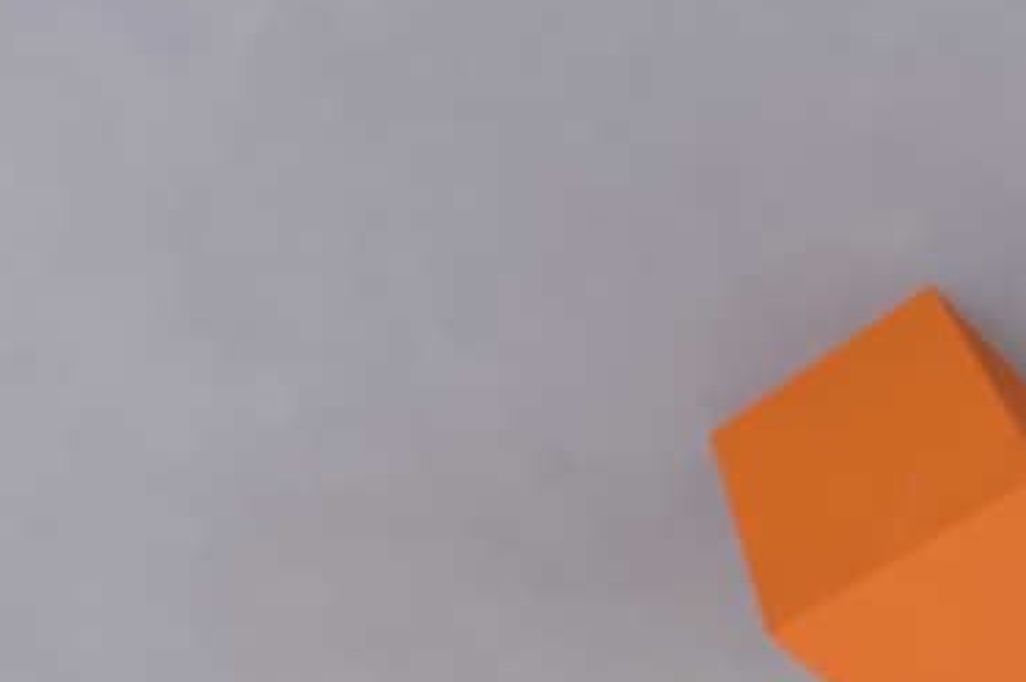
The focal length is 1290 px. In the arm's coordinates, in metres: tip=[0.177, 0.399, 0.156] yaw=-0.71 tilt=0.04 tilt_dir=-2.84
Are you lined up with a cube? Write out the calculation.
Cube: pixel (936, 537)
Where the gripper would land: (393, 265)
Error right in the image ≈ 0.055 m
Error up in the image ≈ -0.008 m
Image right, in the arm's axes = (cos(yaw), sin(yaw)) = (cos(-0.71), sin(-0.71)) = (0.758, -0.652)
Image up, in the arm's axes = (-sin(yaw), cos(yaw)) = (0.652, 0.758)
Move = error right × image right + error up × image up = 0.055 × (0.758, -0.652) + (-0.008) × (0.652, 0.758) = (0.036, -0.042) m
Target = tip + move = (0.177, 0.399) + (0.036, -0.042) = (0.213, 0.357) m
Distance to move = √(0.036² + (-0.042)²) = 0.055 m
Lined up (within 0.02 m)? 0.055 ≥ 0.02, so no
